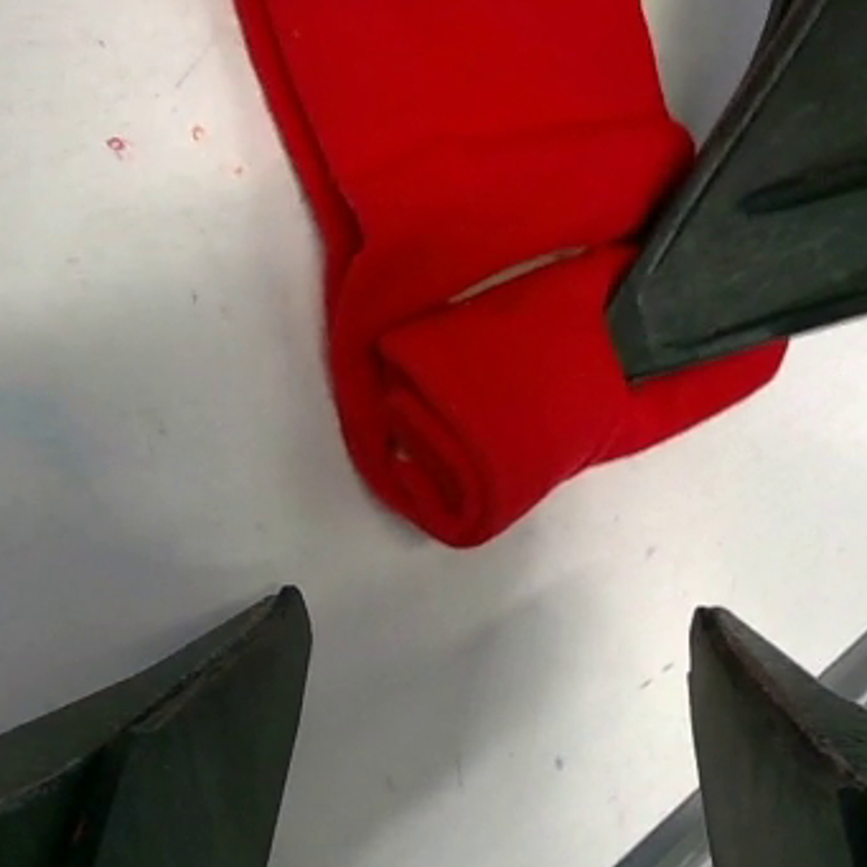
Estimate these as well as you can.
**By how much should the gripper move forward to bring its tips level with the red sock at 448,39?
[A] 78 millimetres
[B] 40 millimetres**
A

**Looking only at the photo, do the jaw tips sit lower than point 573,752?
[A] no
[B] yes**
A

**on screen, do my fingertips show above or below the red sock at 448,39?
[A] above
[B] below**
B

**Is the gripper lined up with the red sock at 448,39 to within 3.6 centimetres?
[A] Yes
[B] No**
B

